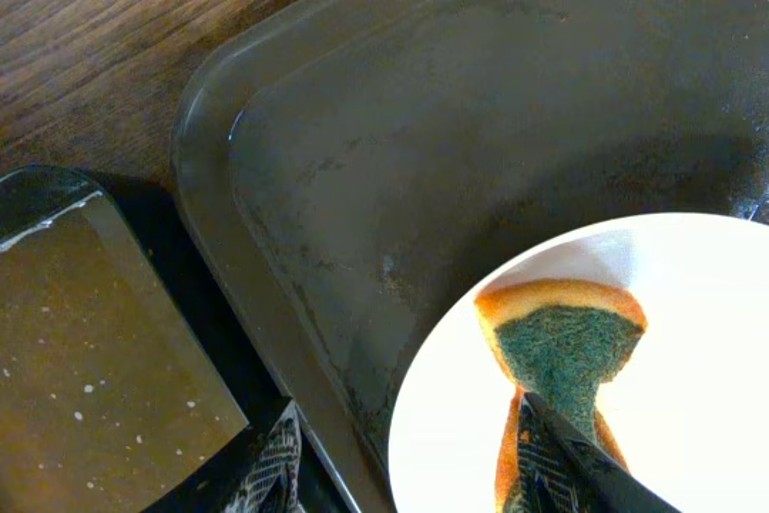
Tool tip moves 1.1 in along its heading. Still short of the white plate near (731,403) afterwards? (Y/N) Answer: Y
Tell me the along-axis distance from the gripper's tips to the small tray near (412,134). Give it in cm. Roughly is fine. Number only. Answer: 10
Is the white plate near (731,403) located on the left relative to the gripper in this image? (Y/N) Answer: N
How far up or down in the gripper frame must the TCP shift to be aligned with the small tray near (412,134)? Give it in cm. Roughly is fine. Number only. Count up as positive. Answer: 4
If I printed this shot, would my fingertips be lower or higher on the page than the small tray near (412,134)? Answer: lower
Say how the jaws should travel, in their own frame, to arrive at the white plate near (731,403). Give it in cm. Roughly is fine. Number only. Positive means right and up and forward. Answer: 13, -6, 7
